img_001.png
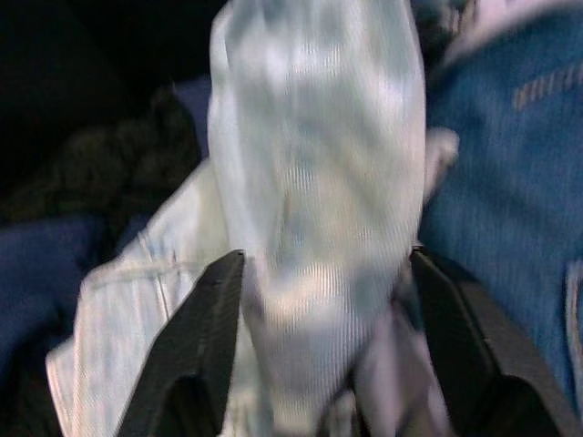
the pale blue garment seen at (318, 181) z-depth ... 10.0 cm.
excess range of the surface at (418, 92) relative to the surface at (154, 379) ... 2.3 cm.
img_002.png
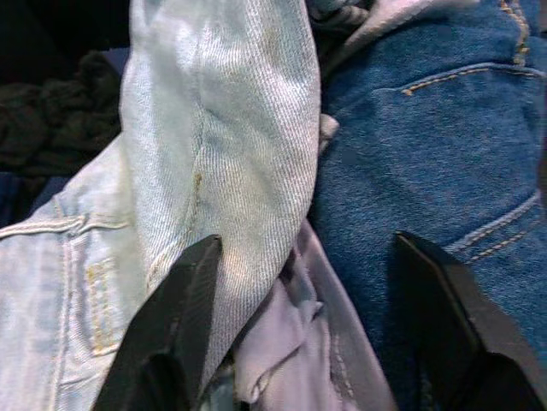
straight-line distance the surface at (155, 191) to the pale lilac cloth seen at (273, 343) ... 7.0 cm.
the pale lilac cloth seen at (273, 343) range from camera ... 9.8 cm.
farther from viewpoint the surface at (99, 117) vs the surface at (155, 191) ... The surface at (99, 117).
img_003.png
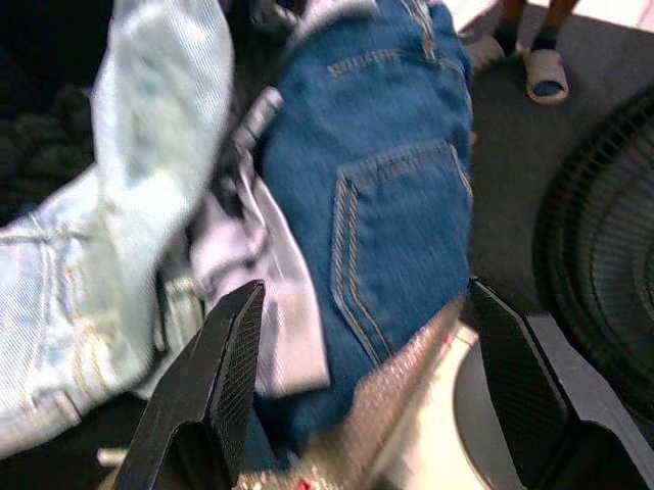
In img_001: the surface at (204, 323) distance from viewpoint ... 7.9 cm.
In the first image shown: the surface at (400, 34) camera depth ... 8.6 cm.
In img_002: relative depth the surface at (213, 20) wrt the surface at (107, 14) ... -17.7 cm.
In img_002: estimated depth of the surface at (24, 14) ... 24.0 cm.
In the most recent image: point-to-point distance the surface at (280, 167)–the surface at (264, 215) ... 2.1 cm.
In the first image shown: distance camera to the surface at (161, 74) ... 30.1 cm.
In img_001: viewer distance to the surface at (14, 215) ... 20.7 cm.
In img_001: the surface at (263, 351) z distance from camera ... 10.6 cm.
